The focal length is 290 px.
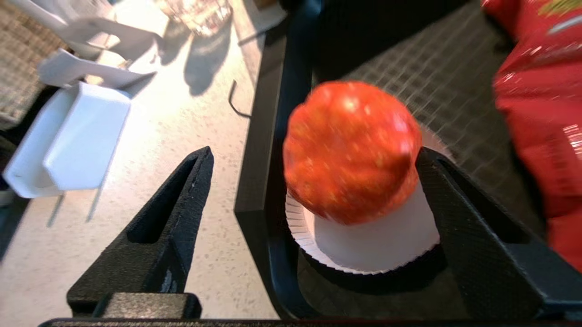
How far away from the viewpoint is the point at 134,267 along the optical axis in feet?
0.227

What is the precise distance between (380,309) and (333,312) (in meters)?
0.030

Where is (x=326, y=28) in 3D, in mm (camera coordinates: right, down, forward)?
(33, -130, 276)

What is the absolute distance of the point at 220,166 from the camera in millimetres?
291

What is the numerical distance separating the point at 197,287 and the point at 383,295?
0.152m

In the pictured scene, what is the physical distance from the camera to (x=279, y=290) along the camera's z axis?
0.650 ft

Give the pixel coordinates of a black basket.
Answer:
(263, 181)

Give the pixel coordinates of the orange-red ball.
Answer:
(350, 150)

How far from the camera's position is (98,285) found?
65 mm

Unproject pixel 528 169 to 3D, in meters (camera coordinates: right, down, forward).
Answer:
(0.133, 0.003, 0.160)

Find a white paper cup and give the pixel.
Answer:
[377, 240]

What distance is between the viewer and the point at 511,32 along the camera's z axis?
19.0cm

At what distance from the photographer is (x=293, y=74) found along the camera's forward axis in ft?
0.814

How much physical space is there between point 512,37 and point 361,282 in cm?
19.1

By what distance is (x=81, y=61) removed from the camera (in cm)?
39.6

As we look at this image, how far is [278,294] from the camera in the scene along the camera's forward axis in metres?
0.197
